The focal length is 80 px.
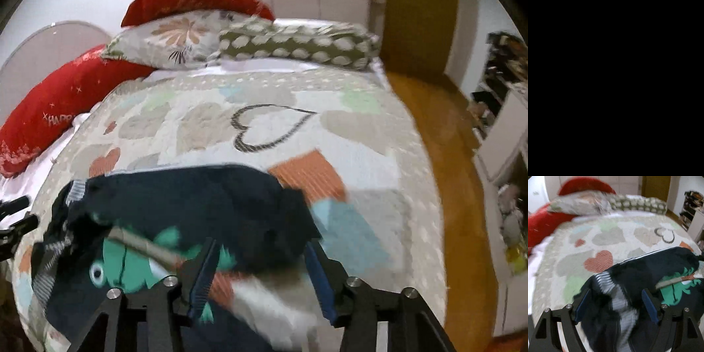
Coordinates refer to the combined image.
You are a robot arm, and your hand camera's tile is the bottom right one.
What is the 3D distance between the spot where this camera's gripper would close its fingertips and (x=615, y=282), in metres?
0.05

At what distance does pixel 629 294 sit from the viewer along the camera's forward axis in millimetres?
162

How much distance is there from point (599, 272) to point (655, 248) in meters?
0.21

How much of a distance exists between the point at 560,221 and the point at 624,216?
396 mm

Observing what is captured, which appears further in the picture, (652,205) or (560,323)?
(652,205)

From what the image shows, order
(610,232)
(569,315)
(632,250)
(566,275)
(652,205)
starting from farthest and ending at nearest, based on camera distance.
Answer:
(652,205), (610,232), (632,250), (566,275), (569,315)

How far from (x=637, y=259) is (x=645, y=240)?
110mm

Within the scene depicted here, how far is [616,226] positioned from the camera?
0.35 meters

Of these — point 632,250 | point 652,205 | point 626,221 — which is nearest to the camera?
point 632,250

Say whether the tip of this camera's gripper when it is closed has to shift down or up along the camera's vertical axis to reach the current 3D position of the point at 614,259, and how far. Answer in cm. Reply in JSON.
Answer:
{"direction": "up", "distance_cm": 5.5}

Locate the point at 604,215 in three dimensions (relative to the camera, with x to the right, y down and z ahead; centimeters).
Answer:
(-6.8, -29.1, 44.1)

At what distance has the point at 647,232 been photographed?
0.33 metres

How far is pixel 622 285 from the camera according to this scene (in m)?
0.17

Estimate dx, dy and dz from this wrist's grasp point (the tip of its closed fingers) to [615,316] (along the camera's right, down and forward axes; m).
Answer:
(-0.002, 0.063, 0.012)

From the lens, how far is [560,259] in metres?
0.26

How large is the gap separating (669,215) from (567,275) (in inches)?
109.34

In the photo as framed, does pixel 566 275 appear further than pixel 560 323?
Yes

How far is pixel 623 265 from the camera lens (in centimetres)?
22.0

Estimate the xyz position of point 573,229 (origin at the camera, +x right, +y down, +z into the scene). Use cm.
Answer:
(-21.8, -18.0, 36.4)

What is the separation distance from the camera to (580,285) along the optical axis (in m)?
0.21

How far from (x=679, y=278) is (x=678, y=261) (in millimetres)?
66

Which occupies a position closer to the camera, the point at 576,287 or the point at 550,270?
the point at 576,287

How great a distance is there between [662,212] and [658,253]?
17.86 inches

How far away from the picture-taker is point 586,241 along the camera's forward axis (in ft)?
0.99

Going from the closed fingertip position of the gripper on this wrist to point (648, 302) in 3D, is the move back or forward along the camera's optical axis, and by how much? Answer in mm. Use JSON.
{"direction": "back", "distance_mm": 44}

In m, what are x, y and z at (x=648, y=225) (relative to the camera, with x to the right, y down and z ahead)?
(0.157, -0.191, 0.359)

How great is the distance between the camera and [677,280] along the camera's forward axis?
187 mm
